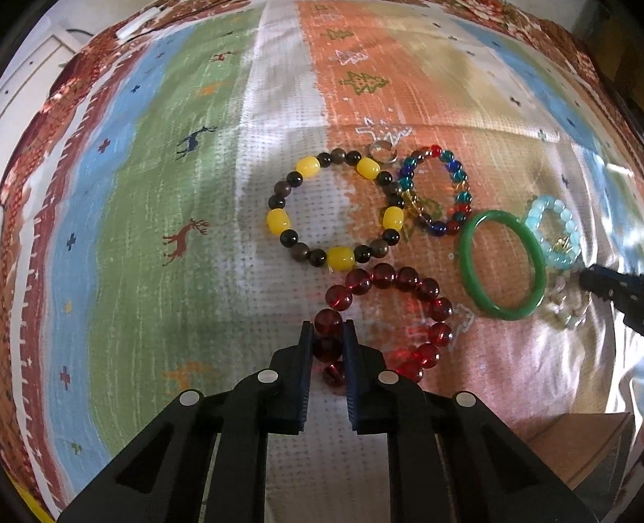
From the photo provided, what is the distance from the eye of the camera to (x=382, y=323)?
12.3 centimetres

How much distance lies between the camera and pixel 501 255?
135mm

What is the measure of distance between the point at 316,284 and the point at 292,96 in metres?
0.158

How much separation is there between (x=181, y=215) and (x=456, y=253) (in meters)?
0.171

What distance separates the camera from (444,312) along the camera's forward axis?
12.1cm

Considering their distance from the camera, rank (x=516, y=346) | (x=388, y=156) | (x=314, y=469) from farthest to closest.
(x=388, y=156), (x=516, y=346), (x=314, y=469)

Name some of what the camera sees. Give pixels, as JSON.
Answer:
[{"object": "multicolour bead bracelet", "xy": [438, 189]}, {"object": "yellow-and-black bead bracelet", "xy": [334, 208]}, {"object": "brown box", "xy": [578, 445]}, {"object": "dark red bead bracelet", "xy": [405, 280]}, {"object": "silver ring", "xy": [383, 151]}, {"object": "green bangle", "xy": [502, 264]}]

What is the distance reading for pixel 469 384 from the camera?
11.2cm

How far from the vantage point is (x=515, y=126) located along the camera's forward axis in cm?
17.2

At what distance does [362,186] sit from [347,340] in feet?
0.308

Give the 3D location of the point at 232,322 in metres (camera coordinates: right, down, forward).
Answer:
(-0.045, 0.031, 0.121)

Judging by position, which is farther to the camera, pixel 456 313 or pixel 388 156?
pixel 388 156

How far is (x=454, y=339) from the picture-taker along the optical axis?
120 mm

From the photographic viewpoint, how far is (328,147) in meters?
0.159

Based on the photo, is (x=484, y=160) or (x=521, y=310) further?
(x=484, y=160)

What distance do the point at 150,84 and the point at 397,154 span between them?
1.031ft

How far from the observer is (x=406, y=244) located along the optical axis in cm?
13.7

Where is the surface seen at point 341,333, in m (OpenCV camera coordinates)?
(0.009, 0.033, 0.112)
